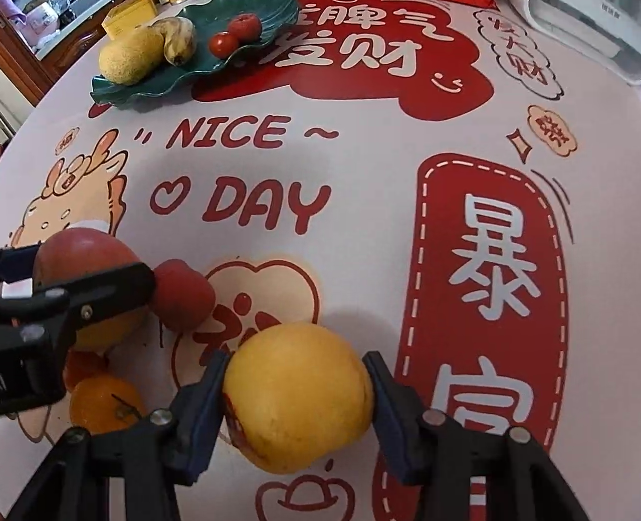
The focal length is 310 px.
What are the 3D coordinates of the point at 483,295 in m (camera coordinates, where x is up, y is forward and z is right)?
(-0.016, 0.136, 0.081)

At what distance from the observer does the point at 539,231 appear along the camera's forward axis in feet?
0.48

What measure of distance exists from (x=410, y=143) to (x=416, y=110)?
0.04m

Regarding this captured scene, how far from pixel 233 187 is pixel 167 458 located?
149mm

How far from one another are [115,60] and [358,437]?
0.35 meters

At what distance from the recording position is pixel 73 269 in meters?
0.10

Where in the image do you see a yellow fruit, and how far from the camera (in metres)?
(296, 393), 0.085 metres

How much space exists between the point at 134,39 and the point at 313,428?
343 mm

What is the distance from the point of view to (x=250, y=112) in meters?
0.20

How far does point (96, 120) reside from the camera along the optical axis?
0.783 ft

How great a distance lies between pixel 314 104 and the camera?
197 millimetres

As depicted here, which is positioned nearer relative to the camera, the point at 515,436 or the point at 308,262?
the point at 515,436

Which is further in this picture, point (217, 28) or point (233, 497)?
point (217, 28)

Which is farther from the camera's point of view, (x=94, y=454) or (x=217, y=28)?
(x=217, y=28)

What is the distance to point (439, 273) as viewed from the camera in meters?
0.14

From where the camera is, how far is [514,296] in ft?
0.44

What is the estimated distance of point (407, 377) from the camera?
0.410 ft

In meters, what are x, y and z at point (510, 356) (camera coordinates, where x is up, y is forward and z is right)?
(-0.044, 0.123, 0.093)
